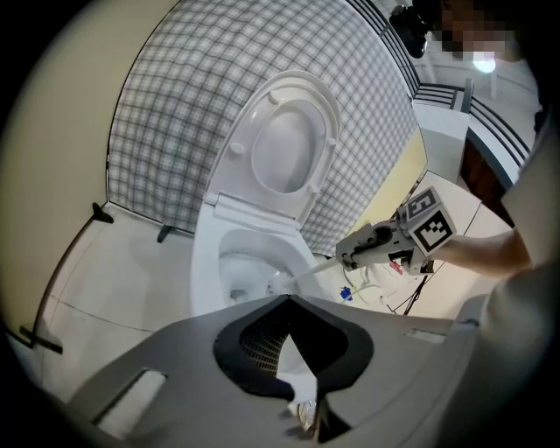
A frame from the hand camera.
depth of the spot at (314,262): 16.3 in
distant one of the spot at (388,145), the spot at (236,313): The spot at (388,145)
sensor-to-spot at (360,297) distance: 44.6 in
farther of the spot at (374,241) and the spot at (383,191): The spot at (383,191)
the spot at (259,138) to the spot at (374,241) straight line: 16.8 in
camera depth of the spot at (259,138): 14.9 in
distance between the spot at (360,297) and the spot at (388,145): 55.7 in
